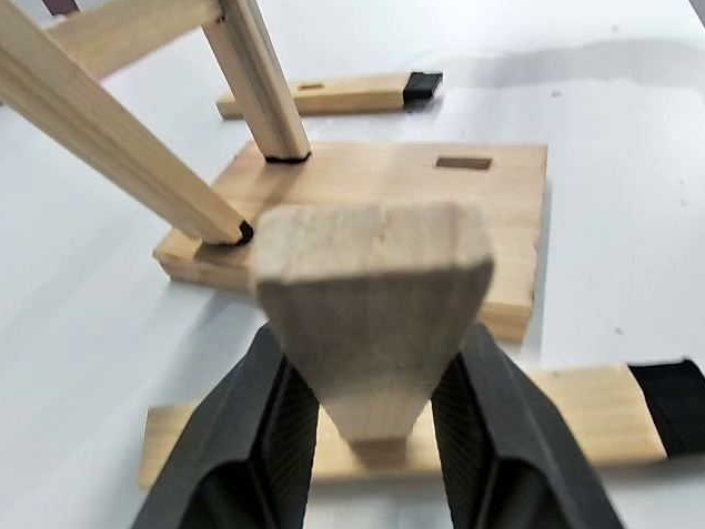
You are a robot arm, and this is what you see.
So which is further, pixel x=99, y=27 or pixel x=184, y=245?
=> From the camera's viewpoint, the farther of pixel x=99, y=27 and pixel x=184, y=245 is pixel x=184, y=245.
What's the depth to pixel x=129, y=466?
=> Pixel x=129, y=466 sits 15.0 centimetres from the camera.
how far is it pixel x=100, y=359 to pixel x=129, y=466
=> The distance separating pixel x=100, y=359 and pixel x=129, y=466 is roughly 6.8 centimetres.
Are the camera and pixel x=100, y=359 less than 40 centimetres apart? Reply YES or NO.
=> YES
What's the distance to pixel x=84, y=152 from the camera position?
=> Relative to the camera, pixel x=84, y=152 sits at a depth of 14.8 centimetres.
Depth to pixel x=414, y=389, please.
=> The distance between the camera and pixel x=414, y=389 comes out to 7.1 centimetres.
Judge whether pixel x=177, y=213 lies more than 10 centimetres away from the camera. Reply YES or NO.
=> YES
